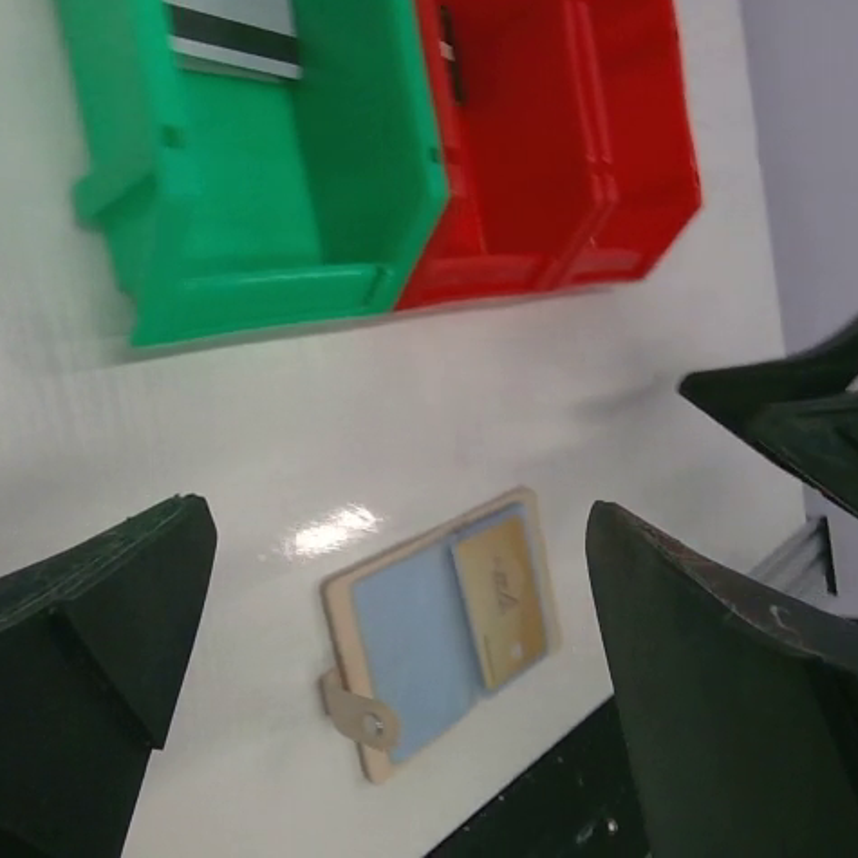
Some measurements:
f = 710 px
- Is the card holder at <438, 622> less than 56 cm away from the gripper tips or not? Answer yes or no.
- yes
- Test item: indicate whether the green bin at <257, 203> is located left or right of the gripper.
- left
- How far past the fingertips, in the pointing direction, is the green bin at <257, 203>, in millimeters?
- around 191 mm
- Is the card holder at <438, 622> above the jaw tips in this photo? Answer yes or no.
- no
